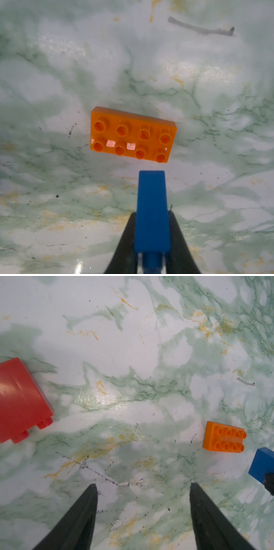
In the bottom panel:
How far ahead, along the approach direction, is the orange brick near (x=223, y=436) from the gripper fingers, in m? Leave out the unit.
0.090
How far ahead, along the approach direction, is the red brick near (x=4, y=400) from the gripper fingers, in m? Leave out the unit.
0.021
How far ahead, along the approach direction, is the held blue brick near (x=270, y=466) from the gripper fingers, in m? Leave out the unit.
0.052
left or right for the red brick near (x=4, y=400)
left
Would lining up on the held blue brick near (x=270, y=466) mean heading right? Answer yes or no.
yes
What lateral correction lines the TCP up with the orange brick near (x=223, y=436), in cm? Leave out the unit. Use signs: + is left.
-10.3
